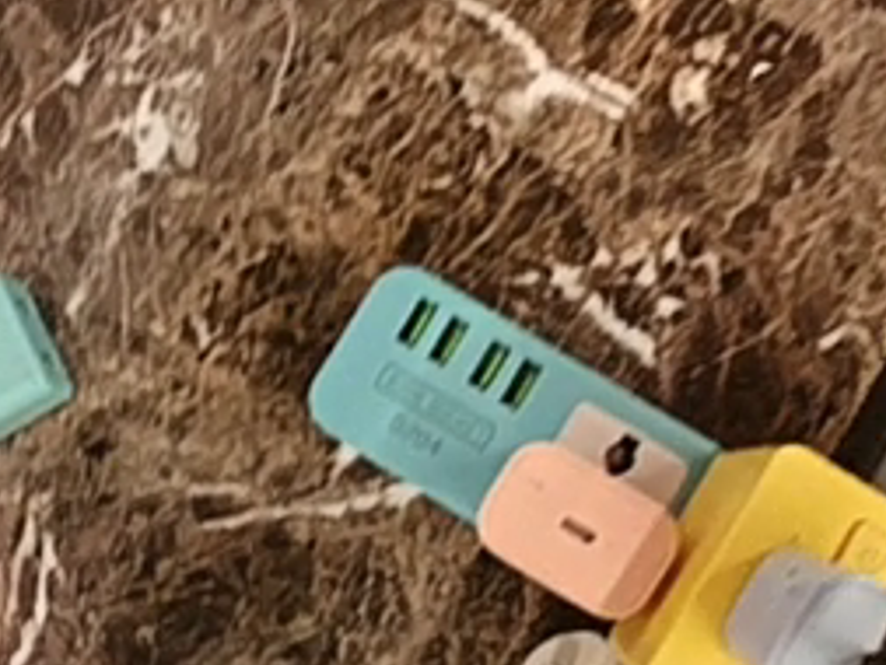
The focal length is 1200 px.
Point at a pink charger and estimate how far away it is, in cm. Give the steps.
Position in the image: (565, 523)
Opposite edges: (549, 586), (611, 476)
Size in the image = sqrt((611 - 549)^2 + (586 - 476)^2) = 126 px
Physical size ≈ 2.7 cm
Distance from the camera = focal length * physical size / size in the image = 1200 * 2.7 / 126 = 25.7 cm
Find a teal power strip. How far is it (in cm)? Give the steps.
Position in the image: (432, 383)
Opposite edges: (455, 515), (555, 350)
Size in the image = sqrt((555 - 455)^2 + (515 - 350)^2) = 193 px
Physical size ≈ 4.9 cm
Distance from the camera = focal length * physical size / size in the image = 1200 * 4.9 / 193 = 30.5 cm
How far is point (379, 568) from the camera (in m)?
0.328
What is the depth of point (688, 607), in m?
0.226
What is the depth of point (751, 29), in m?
0.340
